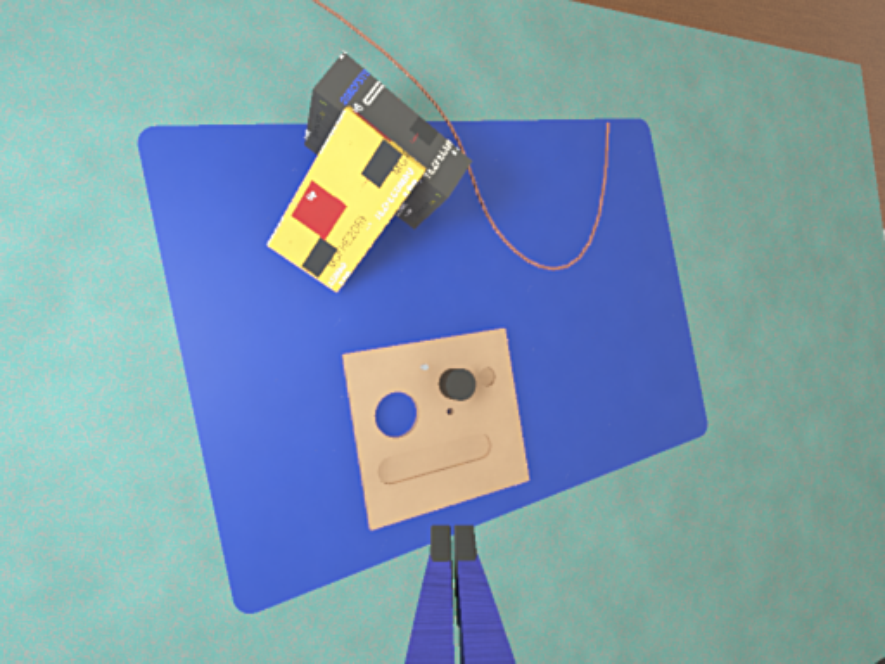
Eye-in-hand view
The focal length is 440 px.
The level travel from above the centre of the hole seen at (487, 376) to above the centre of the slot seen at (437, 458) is 9.5 centimetres.
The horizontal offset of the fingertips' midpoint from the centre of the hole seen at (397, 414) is 5.3 centimetres.
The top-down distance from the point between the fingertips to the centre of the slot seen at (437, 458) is 9.5 centimetres.
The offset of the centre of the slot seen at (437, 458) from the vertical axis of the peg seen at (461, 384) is 7.3 centimetres.
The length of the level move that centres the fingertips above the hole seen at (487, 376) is 15.4 centimetres.
